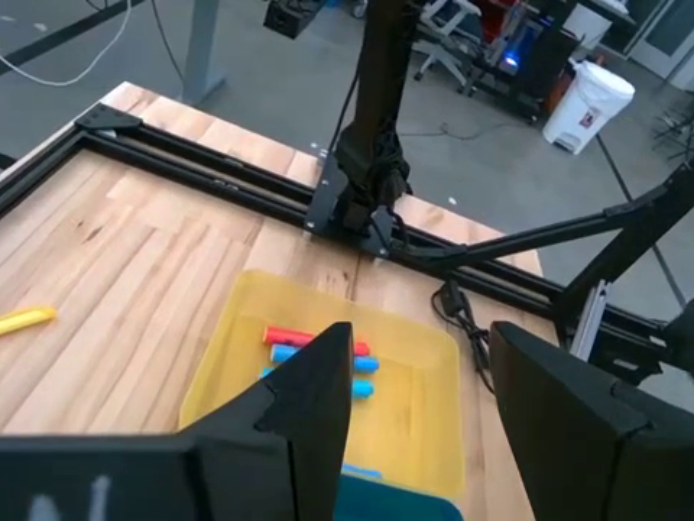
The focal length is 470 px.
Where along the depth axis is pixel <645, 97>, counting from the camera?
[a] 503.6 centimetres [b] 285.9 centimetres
[a] 503.6 centimetres

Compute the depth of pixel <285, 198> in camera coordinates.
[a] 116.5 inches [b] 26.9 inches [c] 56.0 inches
[b] 26.9 inches

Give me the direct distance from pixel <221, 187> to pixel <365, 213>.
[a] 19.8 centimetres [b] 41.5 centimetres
[a] 19.8 centimetres

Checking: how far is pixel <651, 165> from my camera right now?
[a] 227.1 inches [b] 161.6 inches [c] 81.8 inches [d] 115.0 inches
[b] 161.6 inches

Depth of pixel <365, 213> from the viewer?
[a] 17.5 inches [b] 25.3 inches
[b] 25.3 inches

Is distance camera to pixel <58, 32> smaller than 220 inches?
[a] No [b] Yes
[b] Yes

